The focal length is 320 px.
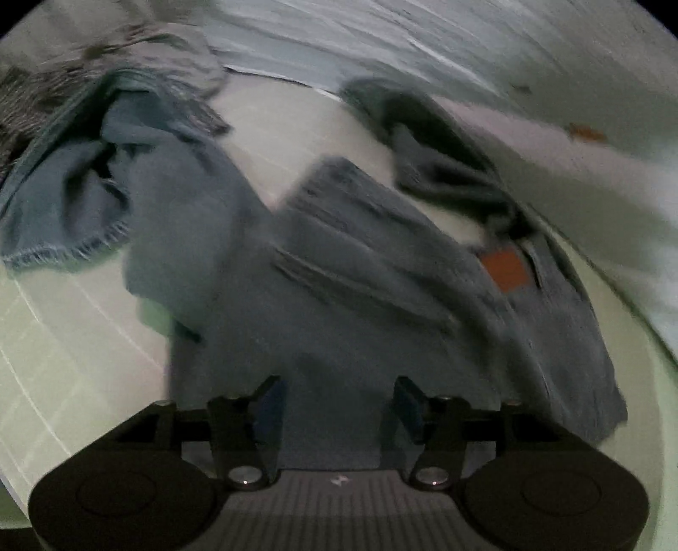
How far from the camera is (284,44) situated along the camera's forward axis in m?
0.412

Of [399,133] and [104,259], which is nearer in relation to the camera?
[104,259]

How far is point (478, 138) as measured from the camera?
38.1 centimetres

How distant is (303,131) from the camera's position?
397 mm

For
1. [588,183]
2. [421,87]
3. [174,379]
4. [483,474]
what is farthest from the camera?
[421,87]

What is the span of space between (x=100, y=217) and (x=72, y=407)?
6.25 inches

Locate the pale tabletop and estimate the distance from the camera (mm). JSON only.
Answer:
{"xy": [76, 339], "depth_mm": 184}

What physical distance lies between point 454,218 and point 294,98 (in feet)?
1.102

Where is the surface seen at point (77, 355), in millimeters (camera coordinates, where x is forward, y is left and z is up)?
(179, 192, -38)

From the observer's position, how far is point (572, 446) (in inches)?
2.38

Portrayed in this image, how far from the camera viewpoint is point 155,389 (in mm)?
187

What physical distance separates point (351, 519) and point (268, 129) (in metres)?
0.441

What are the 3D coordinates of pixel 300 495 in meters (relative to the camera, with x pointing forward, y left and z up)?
(0.055, 0.007, -0.038)

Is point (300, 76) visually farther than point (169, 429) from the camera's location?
Yes

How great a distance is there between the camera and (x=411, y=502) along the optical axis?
0.051 m

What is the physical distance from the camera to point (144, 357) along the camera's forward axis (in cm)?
19.6

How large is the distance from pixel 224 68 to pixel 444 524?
1.947 ft

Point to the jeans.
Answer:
(339,297)

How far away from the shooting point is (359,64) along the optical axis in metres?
0.402
